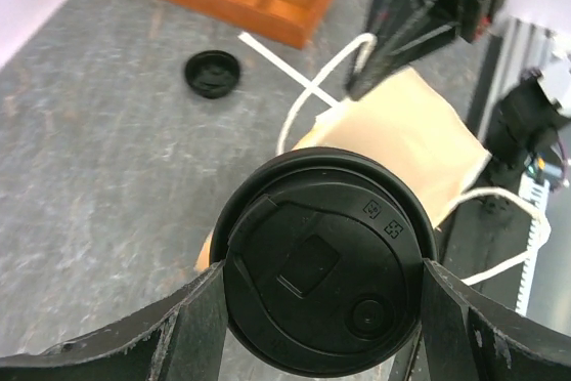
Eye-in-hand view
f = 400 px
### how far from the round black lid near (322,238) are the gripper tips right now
Roughly 1.5 centimetres.

